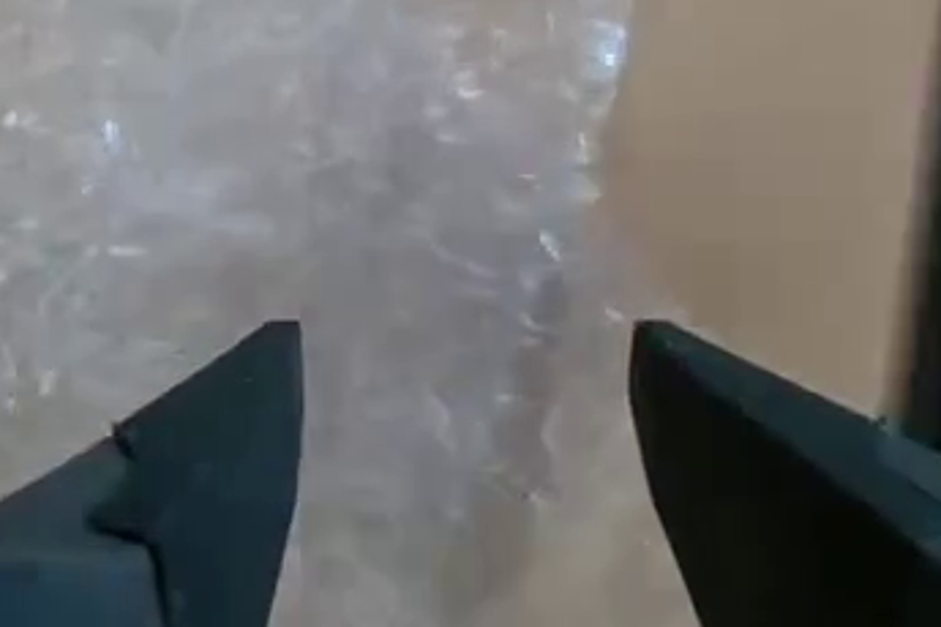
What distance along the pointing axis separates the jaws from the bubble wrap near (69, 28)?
2.1 centimeters

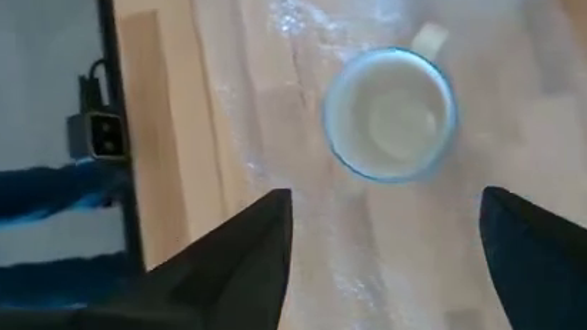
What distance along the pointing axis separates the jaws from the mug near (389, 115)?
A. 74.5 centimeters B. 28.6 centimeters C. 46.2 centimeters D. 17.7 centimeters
B. 28.6 centimeters

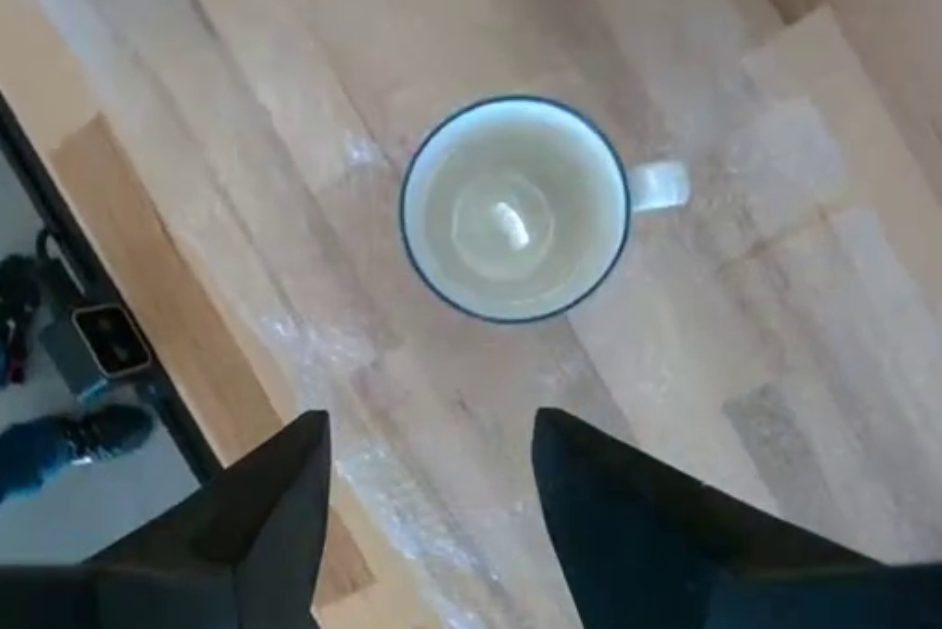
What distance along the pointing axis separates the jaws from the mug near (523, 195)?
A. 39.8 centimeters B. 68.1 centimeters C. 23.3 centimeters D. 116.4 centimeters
C. 23.3 centimeters

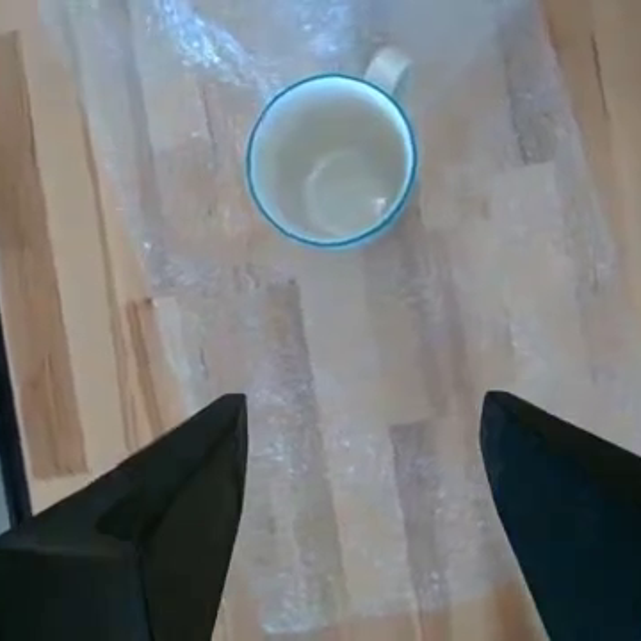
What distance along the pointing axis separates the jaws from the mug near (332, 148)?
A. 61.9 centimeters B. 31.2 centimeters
B. 31.2 centimeters

